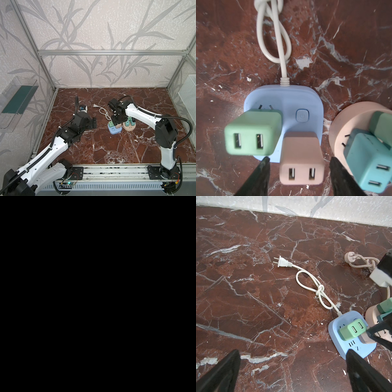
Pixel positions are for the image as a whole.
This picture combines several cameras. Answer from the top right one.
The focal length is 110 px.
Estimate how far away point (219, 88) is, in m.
0.156
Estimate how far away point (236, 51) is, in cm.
14.3
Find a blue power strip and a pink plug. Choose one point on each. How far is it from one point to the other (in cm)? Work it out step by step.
Blue power strip: pixel (291, 96), depth ~ 12.8 cm
Pink plug: pixel (301, 149), depth ~ 10.7 cm
Gap across the image ~ 4.9 cm
Depth gap = 12.8 - 10.7 = 2.1 cm
Straight-line distance = sqrt(gap across the image**2 + depth gap**2) = sqrt(4.9**2 + 2.1**2) = 5.3 cm
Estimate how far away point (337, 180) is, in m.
0.075
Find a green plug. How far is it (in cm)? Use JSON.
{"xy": [253, 132], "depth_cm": 8.9}
